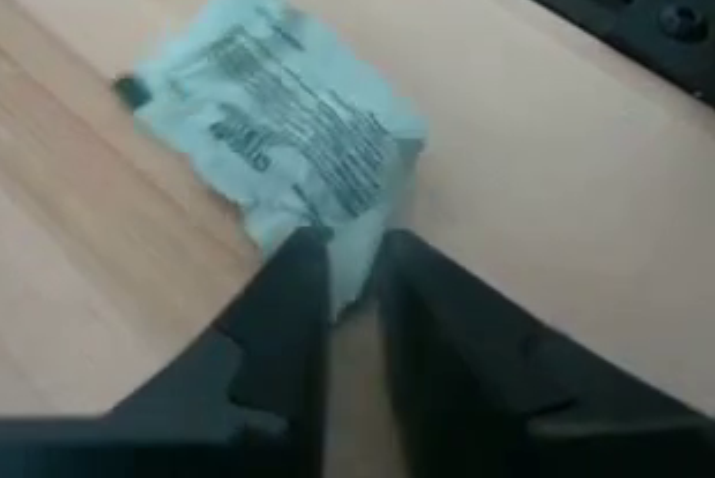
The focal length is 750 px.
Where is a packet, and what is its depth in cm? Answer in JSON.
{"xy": [287, 121], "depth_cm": 11.0}
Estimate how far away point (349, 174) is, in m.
0.106
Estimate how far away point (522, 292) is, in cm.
10.9
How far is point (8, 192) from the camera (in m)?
0.119
